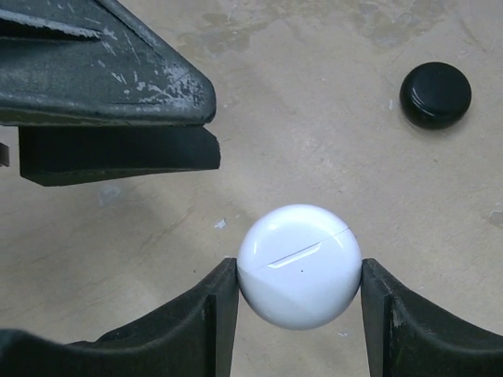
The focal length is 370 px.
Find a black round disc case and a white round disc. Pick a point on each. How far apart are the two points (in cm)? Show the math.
Black round disc case: pixel (434, 97), depth ≈ 24.9 cm
White round disc: pixel (300, 255), depth ≈ 13.5 cm
Offset in the image plane ≈ 13.5 cm
Depth offset = 24.9 - 13.5 = 11.4 cm
Distance = sqrt(offset in the image plane^2 + depth offset^2) = sqrt(13.5^2 + 11.4^2) = 17.7 cm
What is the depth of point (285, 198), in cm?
25.2
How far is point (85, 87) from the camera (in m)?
0.10
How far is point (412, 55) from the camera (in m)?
0.28
